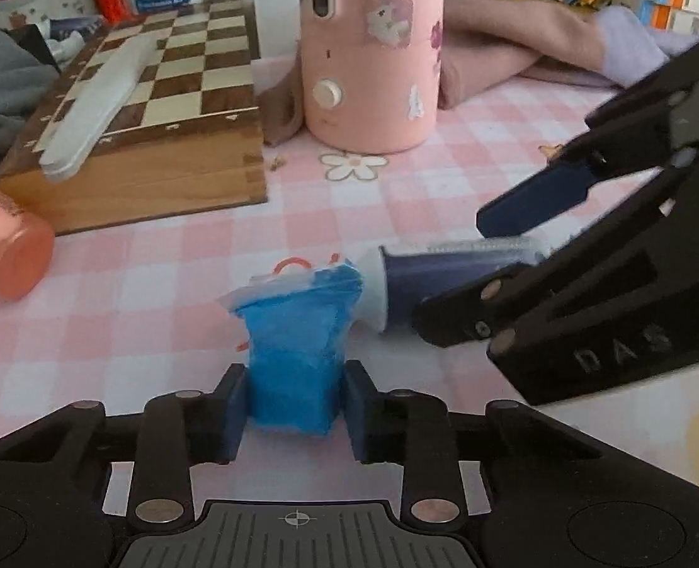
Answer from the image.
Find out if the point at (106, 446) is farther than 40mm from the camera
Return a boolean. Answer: True
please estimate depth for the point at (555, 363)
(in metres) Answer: That's 0.088m.
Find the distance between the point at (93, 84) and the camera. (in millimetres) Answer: Somewhere near 230mm.
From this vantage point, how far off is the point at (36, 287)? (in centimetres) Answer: Its depth is about 19.7cm.
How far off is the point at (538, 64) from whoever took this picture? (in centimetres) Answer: 35.7cm, roughly.
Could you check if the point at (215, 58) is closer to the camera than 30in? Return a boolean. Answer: True
